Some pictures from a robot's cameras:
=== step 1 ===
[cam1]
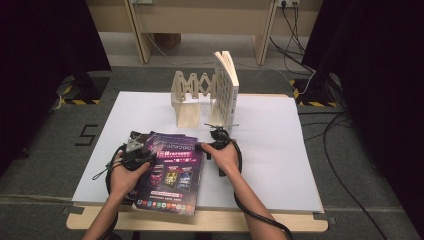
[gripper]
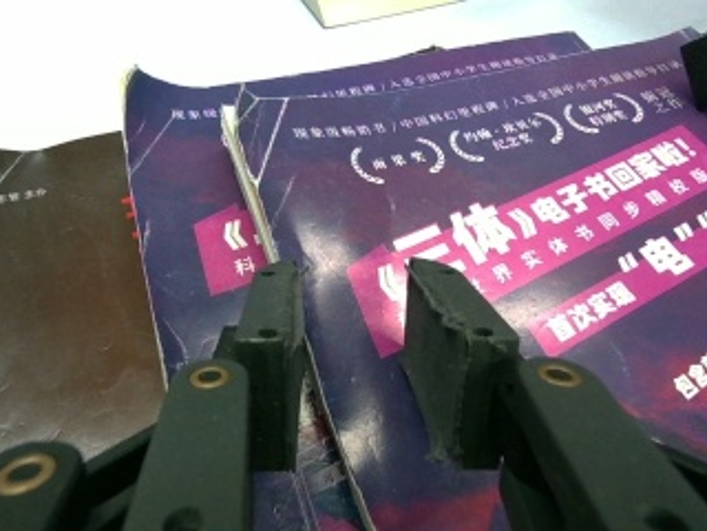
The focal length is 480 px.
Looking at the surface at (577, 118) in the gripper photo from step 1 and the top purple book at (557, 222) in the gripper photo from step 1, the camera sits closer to the top purple book at (557, 222) in the gripper photo from step 1.
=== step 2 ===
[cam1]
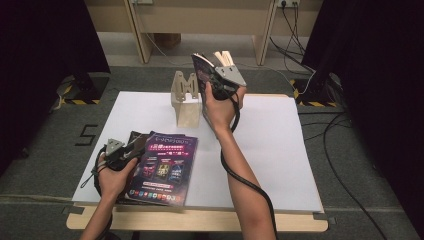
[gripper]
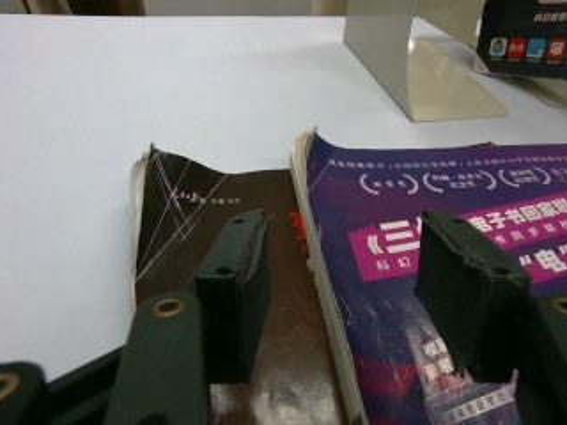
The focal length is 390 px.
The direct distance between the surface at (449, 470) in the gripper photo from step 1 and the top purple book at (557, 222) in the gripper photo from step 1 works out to 75 millimeters.
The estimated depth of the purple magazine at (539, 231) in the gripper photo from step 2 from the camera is 169 millimeters.
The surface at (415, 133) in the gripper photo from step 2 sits 245 millimeters from the camera.
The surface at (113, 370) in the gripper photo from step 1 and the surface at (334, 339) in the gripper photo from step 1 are 61 millimeters apart.
